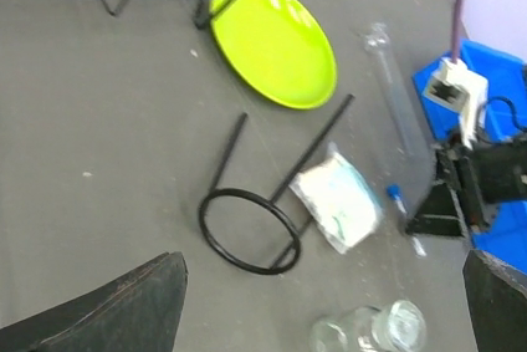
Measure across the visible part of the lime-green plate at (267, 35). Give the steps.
Physical size ≈ 13.4 cm
Opposite edges: (234, 1), (328, 99)
Apparent size = sqrt((328 - 234)^2 + (99 - 1)^2) = 136 px
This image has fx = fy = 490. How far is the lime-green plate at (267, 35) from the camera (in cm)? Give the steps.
Distance from the camera = focal length * physical size / apparent size = 490 * 13.4 / 136 = 48.3 cm
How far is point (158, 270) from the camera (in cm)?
12.7
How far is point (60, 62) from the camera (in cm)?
34.6
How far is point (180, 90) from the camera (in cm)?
40.8
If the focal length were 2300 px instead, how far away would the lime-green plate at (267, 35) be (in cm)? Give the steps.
Distance from the camera = focal length * physical size / apparent size = 2300 * 13.4 / 136 = 226.6 cm
